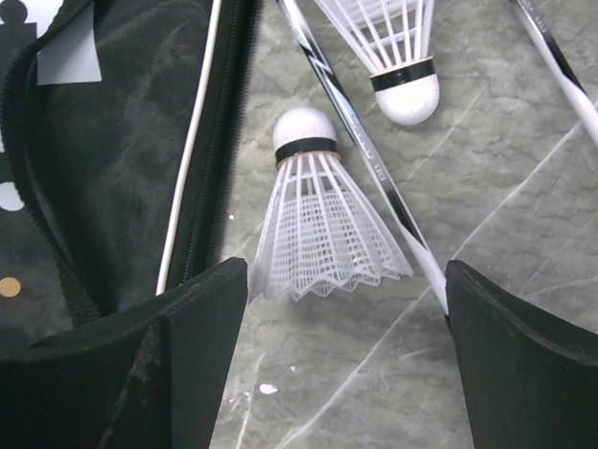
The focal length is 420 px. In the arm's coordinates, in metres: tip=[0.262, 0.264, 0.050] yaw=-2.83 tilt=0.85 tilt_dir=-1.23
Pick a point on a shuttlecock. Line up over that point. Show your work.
Shuttlecock: at (328, 248)
Spot straight below the gripper: (344, 269)
Error right in the image ≈ -0.005 m
Error up in the image ≈ 0.009 m
Image right, in the arm's axes = (cos(yaw), sin(yaw)) = (cos(-2.83), sin(-2.83)) = (-0.952, -0.307)
Image up, in the arm's axes = (-sin(yaw), cos(yaw)) = (0.307, -0.952)
Move = error right × image right + error up × image up = -0.005 × (-0.952, -0.307) + 0.009 × (0.307, -0.952) = (0.008, -0.007) m
Goal = tip + move = (0.262, 0.264) + (0.008, -0.007) = (0.270, 0.257) m
Length of the move = √(0.008² + (-0.007)²) = 0.011 m
Lined up before the move (within 0.02 m)? 0.011 < 0.02, so yes
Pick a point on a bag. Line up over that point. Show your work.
Bag: at (88, 171)
Spot straight below the gripper: (344, 269)
Error right in the image ≈ -0.110 m
Error up in the image ≈ 0.037 m
Image right, in the arm's axes = (cos(yaw), sin(yaw)) = (cos(-2.83), sin(-2.83)) = (-0.952, -0.307)
Image up, in the arm's axes = (-sin(yaw), cos(yaw)) = (0.307, -0.952)
Move = error right × image right + error up × image up = -0.110 × (-0.952, -0.307) + 0.037 × (0.307, -0.952) = (0.116, -0.001) m
Goal = tip + move = (0.262, 0.264) + (0.116, -0.001) = (0.378, 0.263) m
Length of the move = √(0.116² + (-0.001)²) = 0.116 m
Lined up before the move (within 0.02 m)? 0.116 ≥ 0.02, so no
